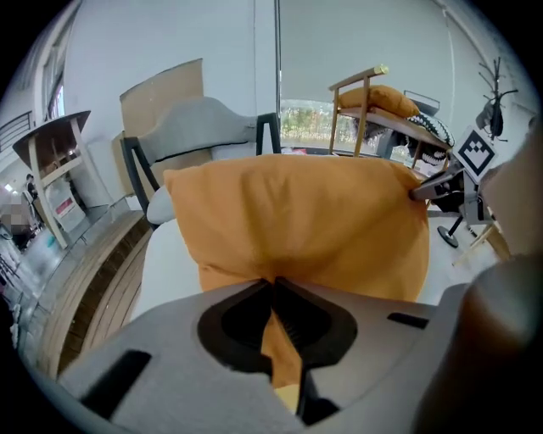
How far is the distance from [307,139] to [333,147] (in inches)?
8.28

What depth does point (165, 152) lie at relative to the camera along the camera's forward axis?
396 millimetres

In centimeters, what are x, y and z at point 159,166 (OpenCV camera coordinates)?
(-65.6, -30.1, 58.0)

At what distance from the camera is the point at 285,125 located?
0.772 metres

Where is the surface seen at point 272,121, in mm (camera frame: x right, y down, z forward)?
(10, -353, 402)

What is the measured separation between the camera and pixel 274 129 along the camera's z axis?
413mm

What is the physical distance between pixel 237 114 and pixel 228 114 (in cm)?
4.4

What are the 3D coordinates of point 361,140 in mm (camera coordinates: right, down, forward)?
(306, -258, 331)

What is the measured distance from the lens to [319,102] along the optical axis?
59.6 cm

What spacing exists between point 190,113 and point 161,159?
0.251m

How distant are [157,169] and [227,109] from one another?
0.537 m

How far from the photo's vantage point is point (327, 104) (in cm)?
59.5

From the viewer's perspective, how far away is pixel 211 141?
523 mm

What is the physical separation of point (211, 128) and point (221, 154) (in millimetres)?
161

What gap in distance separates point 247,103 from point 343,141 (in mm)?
722

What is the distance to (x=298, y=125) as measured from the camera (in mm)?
766

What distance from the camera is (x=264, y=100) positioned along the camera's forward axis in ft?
1.954

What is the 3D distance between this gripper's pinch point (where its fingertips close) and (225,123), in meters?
0.664

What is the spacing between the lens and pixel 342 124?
0.711 meters
